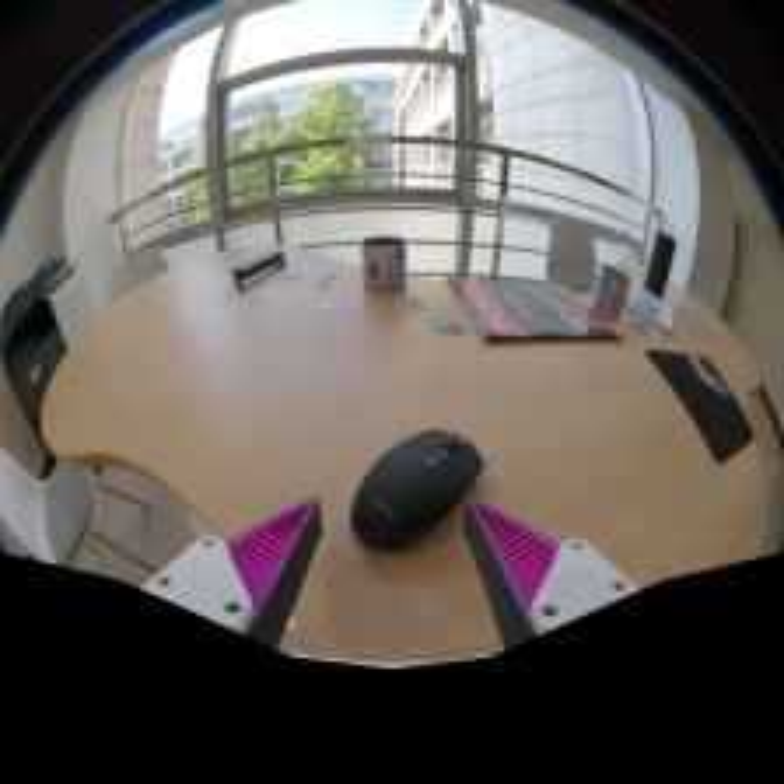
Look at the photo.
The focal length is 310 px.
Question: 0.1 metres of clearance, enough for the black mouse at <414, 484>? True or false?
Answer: True

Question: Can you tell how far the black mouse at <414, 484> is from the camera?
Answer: 18.8 centimetres or so.

